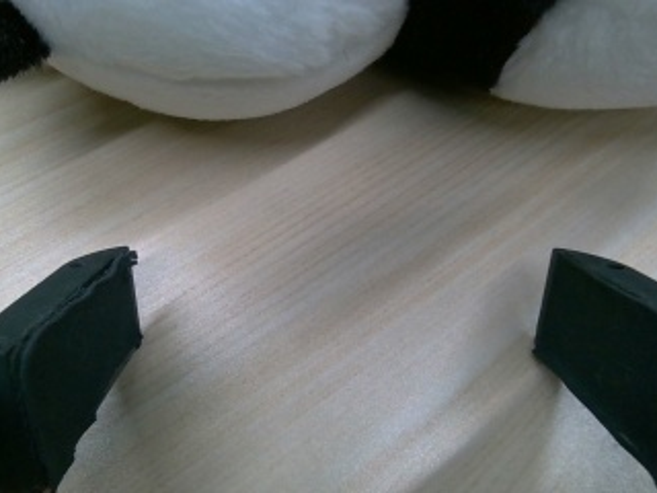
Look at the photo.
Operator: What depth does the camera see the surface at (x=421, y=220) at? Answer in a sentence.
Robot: The surface at (x=421, y=220) sits about 11.6 cm away.
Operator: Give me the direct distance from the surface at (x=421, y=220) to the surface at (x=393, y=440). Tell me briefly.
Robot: Around 5.3 cm, point to point.
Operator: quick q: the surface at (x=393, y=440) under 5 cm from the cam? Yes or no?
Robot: No
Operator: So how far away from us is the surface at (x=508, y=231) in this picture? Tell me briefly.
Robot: Estimated at 11.6 cm.
